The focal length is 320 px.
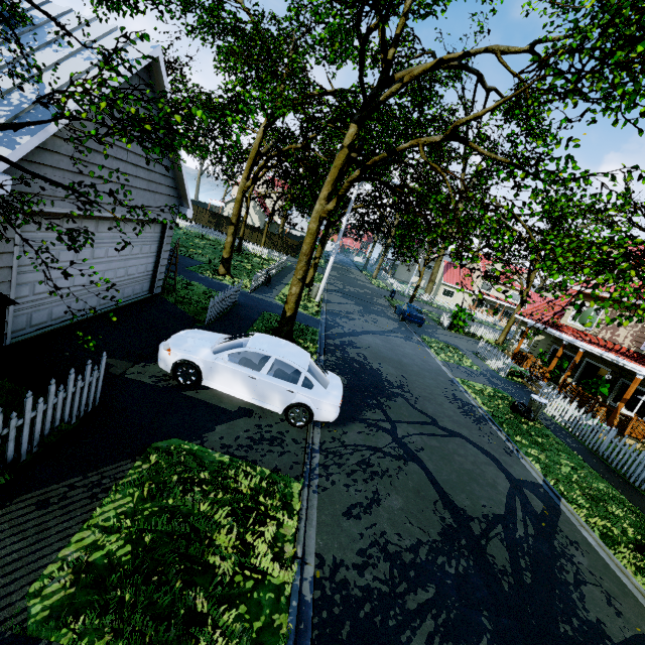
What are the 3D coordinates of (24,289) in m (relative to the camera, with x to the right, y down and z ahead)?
(-5.54, -0.61, 6.00)

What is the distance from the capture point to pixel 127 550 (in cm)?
397

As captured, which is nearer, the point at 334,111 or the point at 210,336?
the point at 210,336

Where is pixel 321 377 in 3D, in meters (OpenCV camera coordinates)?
(-0.01, 1.41, 8.28)

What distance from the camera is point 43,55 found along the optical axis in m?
5.74

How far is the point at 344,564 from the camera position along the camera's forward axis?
4.86m

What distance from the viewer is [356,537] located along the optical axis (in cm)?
537

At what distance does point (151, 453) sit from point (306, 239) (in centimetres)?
818

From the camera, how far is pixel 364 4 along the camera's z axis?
28.9ft

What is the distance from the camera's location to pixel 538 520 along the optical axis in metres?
7.47

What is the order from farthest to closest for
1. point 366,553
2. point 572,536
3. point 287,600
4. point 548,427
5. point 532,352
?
point 532,352
point 548,427
point 572,536
point 366,553
point 287,600

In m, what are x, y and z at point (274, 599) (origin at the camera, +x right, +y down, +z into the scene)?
(-0.61, 3.53, 4.11)

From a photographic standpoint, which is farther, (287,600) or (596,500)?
(596,500)

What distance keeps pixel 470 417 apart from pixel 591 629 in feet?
22.6

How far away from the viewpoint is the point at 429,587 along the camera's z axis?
4.98m

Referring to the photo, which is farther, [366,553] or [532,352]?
[532,352]

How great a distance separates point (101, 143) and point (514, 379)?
2179 cm

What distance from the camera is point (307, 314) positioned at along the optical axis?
58.2 feet

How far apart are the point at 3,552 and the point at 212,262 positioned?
18429 mm

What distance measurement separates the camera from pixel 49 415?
15.8ft

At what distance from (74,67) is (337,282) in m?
29.5

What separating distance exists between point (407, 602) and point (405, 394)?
24.8 feet

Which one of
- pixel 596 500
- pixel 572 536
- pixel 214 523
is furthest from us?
pixel 596 500
